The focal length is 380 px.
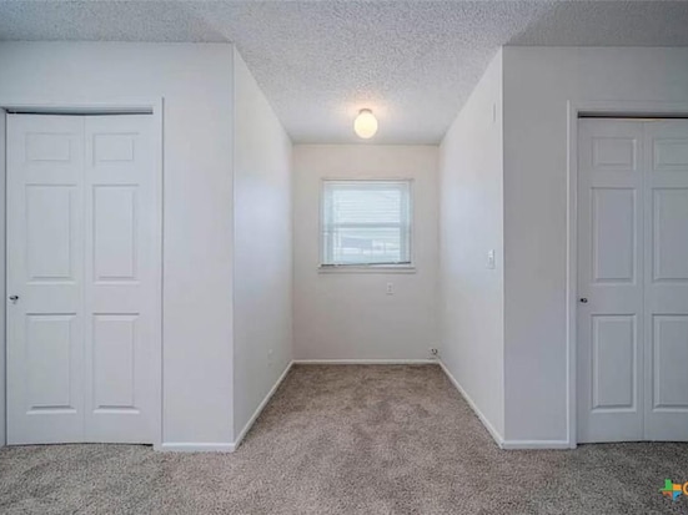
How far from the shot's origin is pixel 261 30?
223cm

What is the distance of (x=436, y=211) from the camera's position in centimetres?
432

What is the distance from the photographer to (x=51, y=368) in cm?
251

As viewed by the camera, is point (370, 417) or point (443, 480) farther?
point (370, 417)

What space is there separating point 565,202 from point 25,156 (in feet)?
11.2

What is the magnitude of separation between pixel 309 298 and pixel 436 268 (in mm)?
1509

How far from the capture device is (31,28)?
2322 mm

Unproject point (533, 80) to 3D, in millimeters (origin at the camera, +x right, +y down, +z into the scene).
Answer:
(1202, -1120, 2319)

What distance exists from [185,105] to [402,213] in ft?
8.56

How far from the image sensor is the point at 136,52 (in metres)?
2.43

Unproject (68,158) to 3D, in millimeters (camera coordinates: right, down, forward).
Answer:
(-1749, -628, 2516)

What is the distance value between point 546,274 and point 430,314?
210 cm

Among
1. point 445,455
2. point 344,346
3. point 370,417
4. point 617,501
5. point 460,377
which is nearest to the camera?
point 617,501

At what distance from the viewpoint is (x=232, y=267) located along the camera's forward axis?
240 cm

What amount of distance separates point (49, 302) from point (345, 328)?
2.69 m

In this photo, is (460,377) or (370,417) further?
(460,377)

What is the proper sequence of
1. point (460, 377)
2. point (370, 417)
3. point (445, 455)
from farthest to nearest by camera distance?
point (460, 377), point (370, 417), point (445, 455)

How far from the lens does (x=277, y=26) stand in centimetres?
219

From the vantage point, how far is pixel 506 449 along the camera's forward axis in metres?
2.28

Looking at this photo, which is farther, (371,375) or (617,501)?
(371,375)

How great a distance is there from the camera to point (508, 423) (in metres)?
2.30

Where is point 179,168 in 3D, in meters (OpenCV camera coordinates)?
(-1.01, -0.55, 2.40)

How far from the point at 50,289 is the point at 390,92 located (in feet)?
8.96
